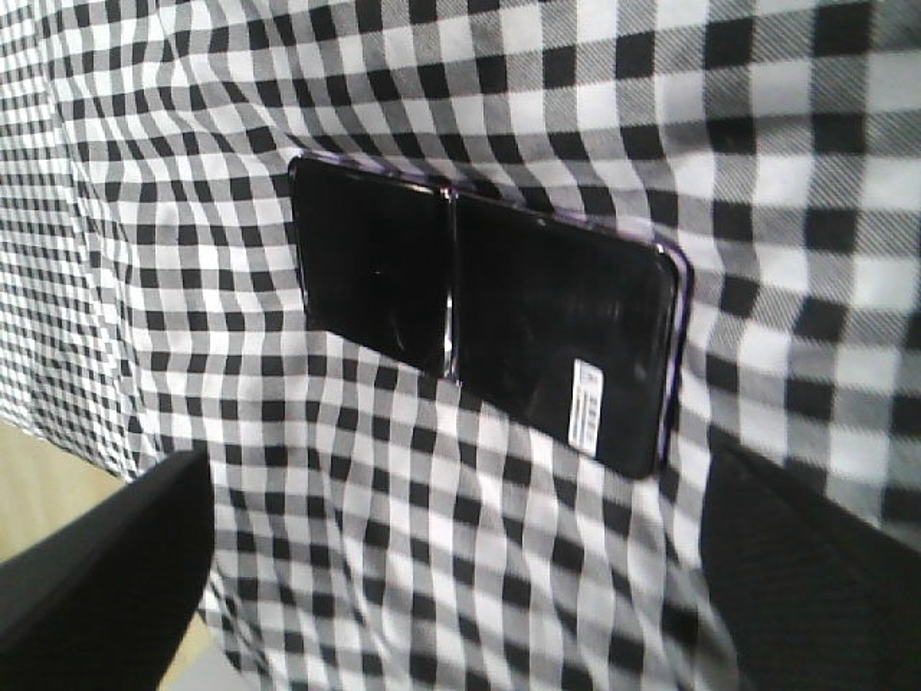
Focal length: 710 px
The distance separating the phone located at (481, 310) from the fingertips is 4.8 inches.
